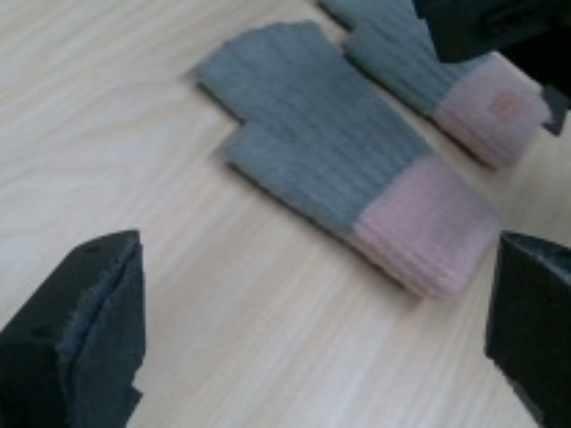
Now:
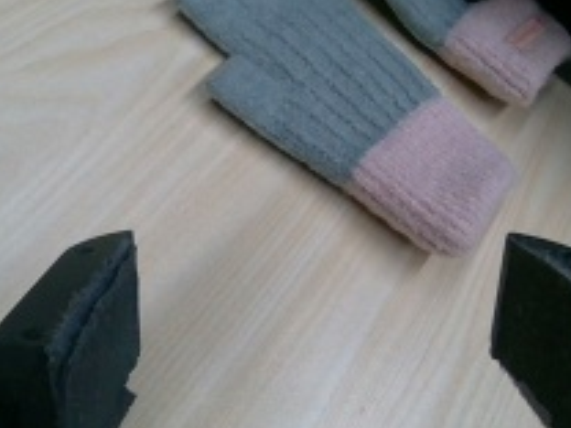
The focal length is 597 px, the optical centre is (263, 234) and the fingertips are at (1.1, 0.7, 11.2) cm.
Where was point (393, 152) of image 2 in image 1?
[389, 207]
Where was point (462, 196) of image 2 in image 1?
[451, 247]
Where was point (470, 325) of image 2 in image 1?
[461, 360]
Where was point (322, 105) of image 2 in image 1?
[326, 166]
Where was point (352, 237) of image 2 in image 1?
[354, 284]
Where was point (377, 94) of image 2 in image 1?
[375, 154]
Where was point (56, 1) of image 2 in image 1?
[93, 79]
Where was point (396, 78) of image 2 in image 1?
[392, 138]
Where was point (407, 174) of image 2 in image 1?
[402, 227]
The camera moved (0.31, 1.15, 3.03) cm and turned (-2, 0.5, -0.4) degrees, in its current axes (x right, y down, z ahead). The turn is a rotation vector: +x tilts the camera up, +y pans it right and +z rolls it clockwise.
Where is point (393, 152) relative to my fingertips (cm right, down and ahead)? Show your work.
In image 1: (389, 207)
Lens distortion: small
Without the rotation = (389, 207) rotated by (2, -0.5, 0.4) degrees = (384, 187)
Parallax in y = 187 - 152 = 35 px
Pixels from centre = 187 - 234 = -47 px
Depth = (focal length * move down - pixels from centre * move ahead) / parallax = (597 * 1.15 - (-47) * 3.03) / 35 = (686.55 - (-142.41)) / 35 = 828.96 / 35 = 23.7 cm
Right of the camera = (x - centre x) * depth / focal length = (393 - 263) * 23.7 / 597 = 5.2 cm
Down from the camera = (y - centre y) * depth / focal length = (152 - 234) * 23.7 / 597 = -3.3 cm
From the fingertips = (right, down, depth) - fingertips = (5.2, -3.3, 23.7) - (1.1, 0.7, 11.2) = (4.1, -4.0, 12.5) cm
Between the fingers? no
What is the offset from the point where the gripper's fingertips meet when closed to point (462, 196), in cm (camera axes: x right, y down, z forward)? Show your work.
In image 1: (451, 247)
Lens distortion: small
Without the rotation = (451, 247) rotated by (2, -0.5, 0.4) degrees = (445, 227)
Parallax in y = 227 - 196 = 31 px
Pixels from centre = 227 - 234 = -7 px
Depth = (focal length * move down - pixels from centre * move ahead) / parallax = (597 * 1.15 - (-7) * 3.03) / 31 = (686.55 - (-21.21)) / 31 = 707.76 / 31 = 22.8 cm
Right of the camera = (x - centre x) * depth / focal length = (462 - 263) * 22.8 / 597 = 7.6 cm
Down from the camera = (y - centre y) * depth / focal length = (196 - 234) * 22.8 / 597 = -1.5 cm
From the fingertips = (right, down, depth) - fingertips = (7.6, -1.5, 22.8) - (1.1, 0.7, 11.2) = (6.5, -2.2, 11.6) cm
Between the fingers? no
